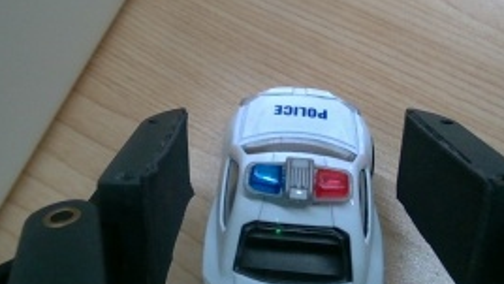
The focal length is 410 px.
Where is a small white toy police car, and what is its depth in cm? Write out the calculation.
Position in the image: (294, 251)
Opposite edges: (211, 213), (375, 213)
Span in pixels = 375 - 211 = 164 px
Physical span ~ 3.3 cm
Depth = focal length * physical span / span in pixels = 410 * 3.3 / 164 = 8.2 cm
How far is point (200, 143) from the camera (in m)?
0.13
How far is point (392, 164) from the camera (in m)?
0.12
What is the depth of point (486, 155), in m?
0.07
